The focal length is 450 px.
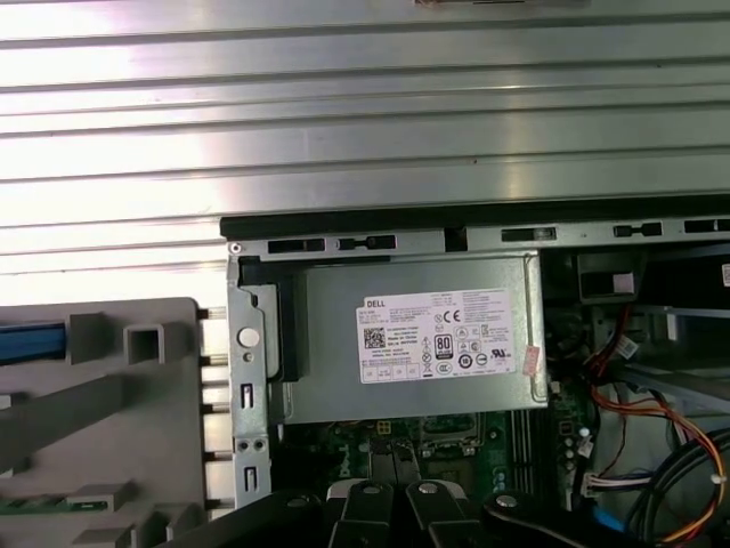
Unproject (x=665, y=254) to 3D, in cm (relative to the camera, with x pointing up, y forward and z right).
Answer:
(1.6, 29.0, 19.5)

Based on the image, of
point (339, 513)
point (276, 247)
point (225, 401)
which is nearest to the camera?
point (339, 513)

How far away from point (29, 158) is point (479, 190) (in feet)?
1.26

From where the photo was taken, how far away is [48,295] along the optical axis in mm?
376

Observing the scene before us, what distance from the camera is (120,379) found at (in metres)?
0.37

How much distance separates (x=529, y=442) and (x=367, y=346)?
0.21 meters

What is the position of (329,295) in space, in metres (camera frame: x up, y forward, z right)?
(-0.008, 0.222, -0.018)

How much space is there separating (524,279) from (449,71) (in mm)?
245

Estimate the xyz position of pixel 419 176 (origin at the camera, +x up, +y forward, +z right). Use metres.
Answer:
(0.088, 0.386, 0.046)

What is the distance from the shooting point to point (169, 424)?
0.37 metres

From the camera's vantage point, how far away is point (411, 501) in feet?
0.35

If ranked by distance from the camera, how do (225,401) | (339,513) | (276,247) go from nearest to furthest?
(339,513) < (276,247) < (225,401)

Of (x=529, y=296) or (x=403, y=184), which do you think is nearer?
(x=529, y=296)

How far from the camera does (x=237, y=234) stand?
21.1 centimetres

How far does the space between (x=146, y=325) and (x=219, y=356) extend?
66 millimetres

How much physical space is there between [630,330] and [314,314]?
27.3 cm

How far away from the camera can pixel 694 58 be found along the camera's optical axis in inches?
15.57

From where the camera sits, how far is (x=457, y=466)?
359 millimetres

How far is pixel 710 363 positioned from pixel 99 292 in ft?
1.62

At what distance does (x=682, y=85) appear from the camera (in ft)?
1.29

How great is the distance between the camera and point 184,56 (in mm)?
384

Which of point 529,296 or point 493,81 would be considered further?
point 493,81

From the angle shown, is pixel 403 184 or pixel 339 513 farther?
pixel 403 184
